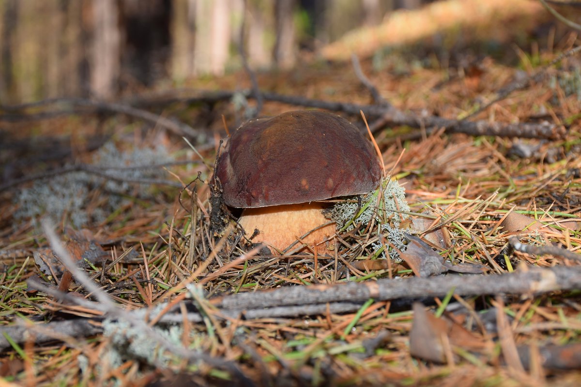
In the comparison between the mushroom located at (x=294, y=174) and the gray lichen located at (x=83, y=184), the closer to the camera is the mushroom.
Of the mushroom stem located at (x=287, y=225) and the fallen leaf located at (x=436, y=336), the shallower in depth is the fallen leaf.
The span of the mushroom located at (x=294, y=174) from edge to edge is 81 mm.
